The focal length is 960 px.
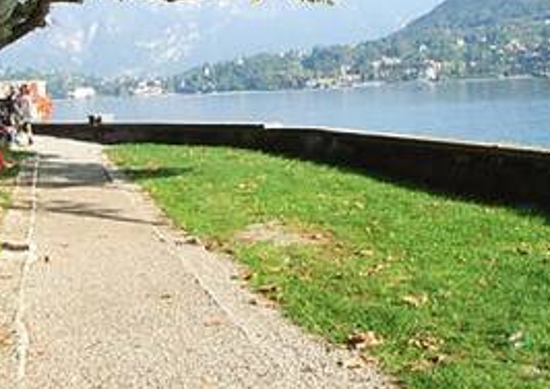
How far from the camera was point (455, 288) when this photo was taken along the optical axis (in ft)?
29.8

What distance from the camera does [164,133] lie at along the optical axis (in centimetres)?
3422

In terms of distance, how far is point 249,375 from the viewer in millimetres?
6932

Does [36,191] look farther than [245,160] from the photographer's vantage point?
No

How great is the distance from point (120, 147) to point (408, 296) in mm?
24233

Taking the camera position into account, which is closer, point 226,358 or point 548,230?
point 226,358

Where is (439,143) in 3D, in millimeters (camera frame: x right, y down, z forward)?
(2967, -917, 17145)

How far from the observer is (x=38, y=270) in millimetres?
10878

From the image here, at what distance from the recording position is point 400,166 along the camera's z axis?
745 inches

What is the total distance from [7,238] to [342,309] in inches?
236

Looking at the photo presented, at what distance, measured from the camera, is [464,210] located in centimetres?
1380

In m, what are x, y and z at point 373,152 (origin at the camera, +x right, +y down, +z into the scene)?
(2.11, -0.92, 20.43)

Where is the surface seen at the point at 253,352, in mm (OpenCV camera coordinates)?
(-163, 1204, 7474)

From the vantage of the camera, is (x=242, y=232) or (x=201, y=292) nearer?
(x=201, y=292)

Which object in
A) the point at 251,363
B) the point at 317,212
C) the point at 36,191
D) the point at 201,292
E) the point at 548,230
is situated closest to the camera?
the point at 251,363

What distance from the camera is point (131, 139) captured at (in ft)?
121

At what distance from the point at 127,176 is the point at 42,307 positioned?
1240 cm

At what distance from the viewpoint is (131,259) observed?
37.7ft

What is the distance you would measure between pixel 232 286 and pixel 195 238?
294 cm

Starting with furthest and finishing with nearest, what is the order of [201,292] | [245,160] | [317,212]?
[245,160]
[317,212]
[201,292]

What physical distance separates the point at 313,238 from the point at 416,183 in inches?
231

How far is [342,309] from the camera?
857 cm

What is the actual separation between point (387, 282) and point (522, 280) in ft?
4.27
